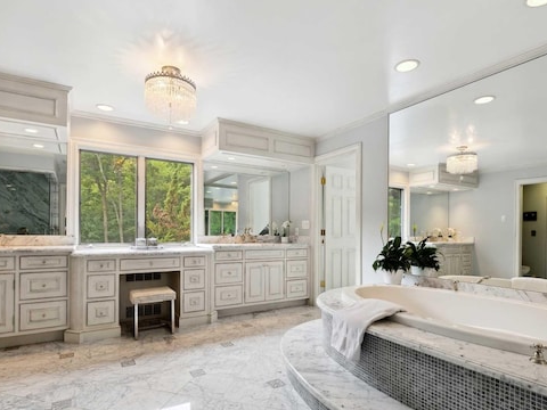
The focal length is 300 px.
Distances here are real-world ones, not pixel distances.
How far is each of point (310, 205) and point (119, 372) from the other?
9.83ft

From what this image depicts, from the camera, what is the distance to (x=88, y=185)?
11.4 ft

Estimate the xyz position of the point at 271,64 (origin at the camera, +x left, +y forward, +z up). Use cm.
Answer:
(2, 241, 109)

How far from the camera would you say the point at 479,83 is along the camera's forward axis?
8.31 ft

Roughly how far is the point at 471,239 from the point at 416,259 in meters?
0.47

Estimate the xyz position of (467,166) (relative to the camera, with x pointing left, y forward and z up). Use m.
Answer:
(-1.72, 2.76, 0.33)

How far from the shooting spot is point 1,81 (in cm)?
253

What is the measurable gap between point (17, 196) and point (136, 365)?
2.19 m

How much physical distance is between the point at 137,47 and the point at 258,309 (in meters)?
3.20

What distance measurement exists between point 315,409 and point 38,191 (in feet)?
11.1

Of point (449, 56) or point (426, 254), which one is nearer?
point (449, 56)

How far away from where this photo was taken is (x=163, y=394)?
1941 millimetres

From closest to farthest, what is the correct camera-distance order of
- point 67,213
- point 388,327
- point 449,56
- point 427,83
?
point 388,327 < point 449,56 < point 427,83 < point 67,213

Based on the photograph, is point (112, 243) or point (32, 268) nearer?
point (32, 268)

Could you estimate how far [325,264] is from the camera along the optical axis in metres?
4.34

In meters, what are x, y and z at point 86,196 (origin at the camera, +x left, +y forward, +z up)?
(2.18, 3.45, 0.09)

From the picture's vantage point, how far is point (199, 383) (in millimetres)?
2106

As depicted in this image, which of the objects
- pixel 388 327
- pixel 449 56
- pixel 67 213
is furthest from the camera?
pixel 67 213

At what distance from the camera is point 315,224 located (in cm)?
429

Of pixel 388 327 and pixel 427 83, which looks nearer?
pixel 388 327

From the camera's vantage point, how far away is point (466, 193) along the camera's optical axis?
279cm

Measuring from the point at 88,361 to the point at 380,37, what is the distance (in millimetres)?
3293

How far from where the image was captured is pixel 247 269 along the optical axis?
3826mm
